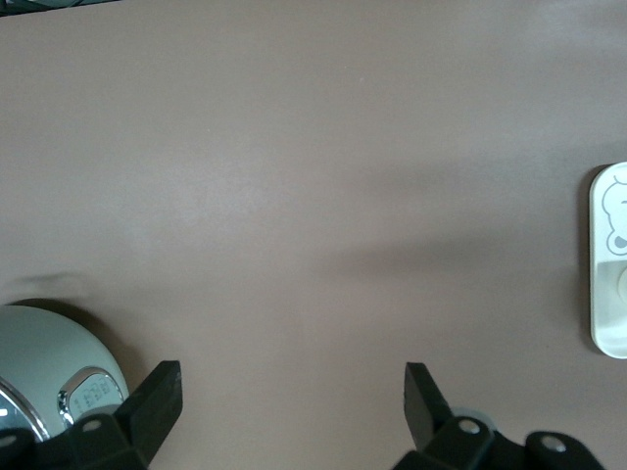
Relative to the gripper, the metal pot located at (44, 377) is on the left.
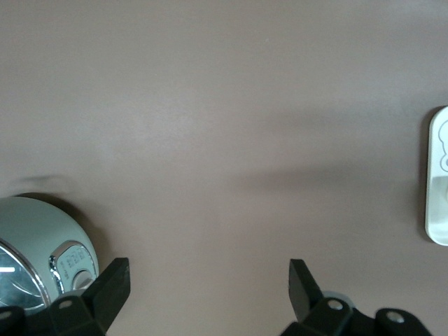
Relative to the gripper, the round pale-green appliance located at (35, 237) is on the left.
